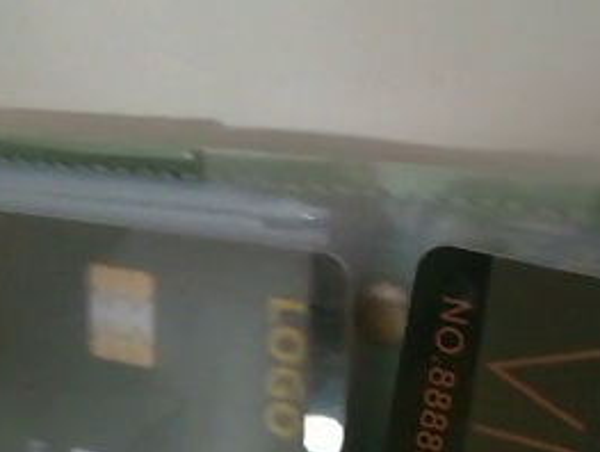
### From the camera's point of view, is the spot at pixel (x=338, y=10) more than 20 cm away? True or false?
False.

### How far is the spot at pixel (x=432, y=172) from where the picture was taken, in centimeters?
9.5 cm.

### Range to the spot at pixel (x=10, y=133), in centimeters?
11.7 cm.

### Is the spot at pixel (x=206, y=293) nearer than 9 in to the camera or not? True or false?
True.

